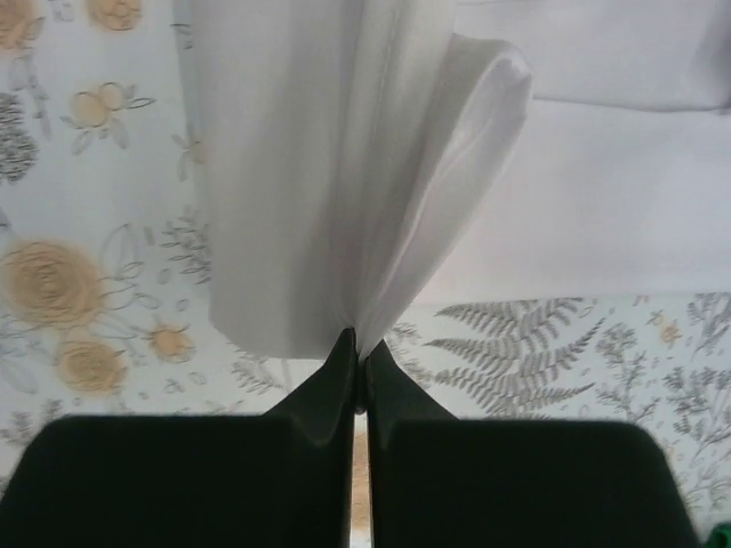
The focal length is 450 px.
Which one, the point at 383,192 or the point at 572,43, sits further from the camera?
the point at 572,43

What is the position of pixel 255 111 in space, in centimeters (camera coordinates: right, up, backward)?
(-4.4, 6.7, -17.8)

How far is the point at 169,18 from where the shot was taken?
16.2cm

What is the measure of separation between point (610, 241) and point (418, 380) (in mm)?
122

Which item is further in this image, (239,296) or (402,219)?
(239,296)

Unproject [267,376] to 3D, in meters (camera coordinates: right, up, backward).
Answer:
(-0.049, -0.049, -0.224)

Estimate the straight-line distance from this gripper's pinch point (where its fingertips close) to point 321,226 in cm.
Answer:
6.0

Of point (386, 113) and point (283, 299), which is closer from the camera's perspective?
point (386, 113)

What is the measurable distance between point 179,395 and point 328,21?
0.181 m

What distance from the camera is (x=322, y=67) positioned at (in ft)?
0.570

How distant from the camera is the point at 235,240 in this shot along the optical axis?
19.6cm

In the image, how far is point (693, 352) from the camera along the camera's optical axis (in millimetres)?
267

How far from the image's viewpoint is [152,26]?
162mm

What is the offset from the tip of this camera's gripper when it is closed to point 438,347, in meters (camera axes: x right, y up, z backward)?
(0.039, -0.017, -0.085)

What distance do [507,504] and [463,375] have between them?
0.222 meters

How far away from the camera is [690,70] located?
0.661 feet

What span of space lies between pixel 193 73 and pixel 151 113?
0.074ft

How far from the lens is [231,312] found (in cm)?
20.8

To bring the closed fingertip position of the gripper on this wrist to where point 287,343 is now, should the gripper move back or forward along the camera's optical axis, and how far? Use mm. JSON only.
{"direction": "forward", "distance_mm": 61}

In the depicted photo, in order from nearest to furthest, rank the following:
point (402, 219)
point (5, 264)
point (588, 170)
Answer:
point (402, 219), point (5, 264), point (588, 170)

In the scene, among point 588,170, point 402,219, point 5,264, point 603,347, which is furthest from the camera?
point 603,347

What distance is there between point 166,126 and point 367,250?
94mm

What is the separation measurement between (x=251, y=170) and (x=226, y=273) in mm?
47

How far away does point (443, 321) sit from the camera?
22.9cm

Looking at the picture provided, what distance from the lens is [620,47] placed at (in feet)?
0.632

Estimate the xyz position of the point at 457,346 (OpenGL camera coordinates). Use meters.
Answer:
(0.048, -0.036, -0.237)

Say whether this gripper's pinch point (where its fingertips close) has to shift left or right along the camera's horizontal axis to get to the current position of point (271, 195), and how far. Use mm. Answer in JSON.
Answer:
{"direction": "left", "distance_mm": 39}
